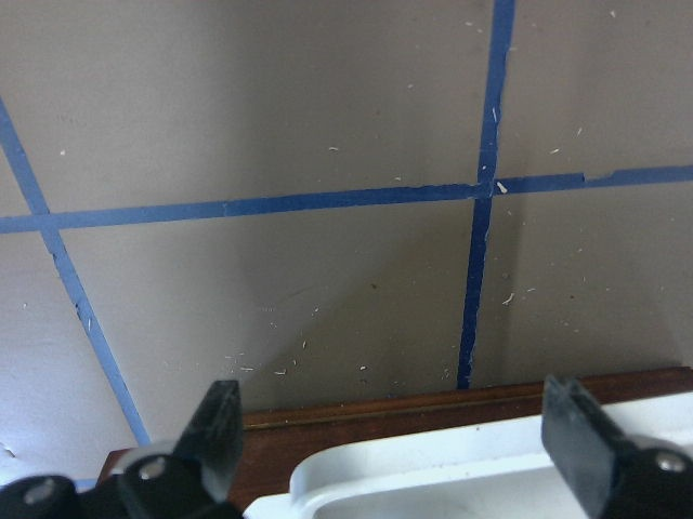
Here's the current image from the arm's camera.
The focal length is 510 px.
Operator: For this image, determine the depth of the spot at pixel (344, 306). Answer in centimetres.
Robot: The camera is 31.7 cm from the spot at pixel (344, 306).
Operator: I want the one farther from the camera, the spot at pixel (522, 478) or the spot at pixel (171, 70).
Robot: The spot at pixel (171, 70) is the farther one.
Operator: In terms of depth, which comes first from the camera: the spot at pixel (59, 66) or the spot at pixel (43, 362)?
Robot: The nearer one is the spot at pixel (59, 66).
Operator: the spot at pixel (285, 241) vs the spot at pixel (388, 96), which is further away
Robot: The spot at pixel (285, 241) is further.
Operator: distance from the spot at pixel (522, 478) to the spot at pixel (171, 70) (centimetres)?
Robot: Approximately 23.5 cm.
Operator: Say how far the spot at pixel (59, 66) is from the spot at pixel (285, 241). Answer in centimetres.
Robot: About 13.7 cm.
